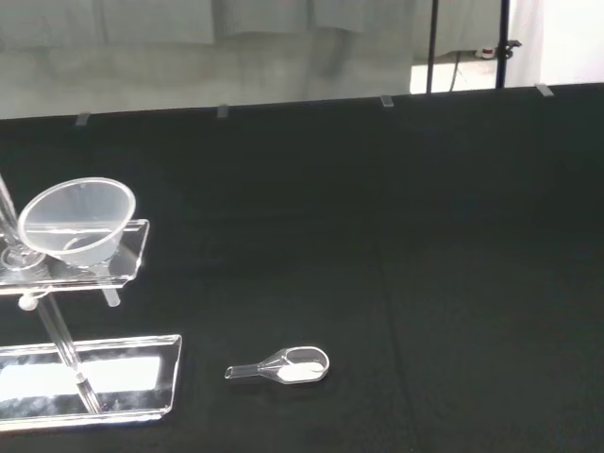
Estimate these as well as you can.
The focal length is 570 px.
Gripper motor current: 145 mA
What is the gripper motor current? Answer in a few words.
145 mA
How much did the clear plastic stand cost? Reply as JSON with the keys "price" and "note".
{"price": null, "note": "The photo doesn't show what the stand cost."}
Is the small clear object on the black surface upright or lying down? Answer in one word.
Lying
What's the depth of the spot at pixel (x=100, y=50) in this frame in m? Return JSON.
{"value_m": 1.239}
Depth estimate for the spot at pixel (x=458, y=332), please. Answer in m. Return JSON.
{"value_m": 0.630}
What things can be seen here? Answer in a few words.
Funnel, clear plastic stand, small clear vessel, black cloth, grey curtain, dark poles
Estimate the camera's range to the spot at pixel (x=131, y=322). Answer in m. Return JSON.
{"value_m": 0.658}
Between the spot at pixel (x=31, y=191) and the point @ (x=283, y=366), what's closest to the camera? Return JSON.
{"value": "point @ (x=283, y=366)"}
